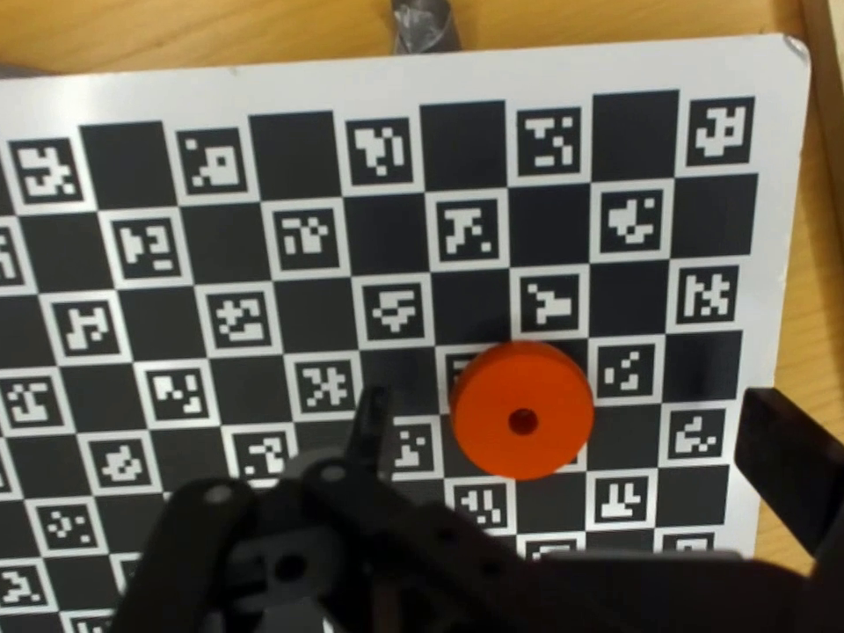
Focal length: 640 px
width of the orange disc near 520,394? About 1.4 inches, judging by the image.
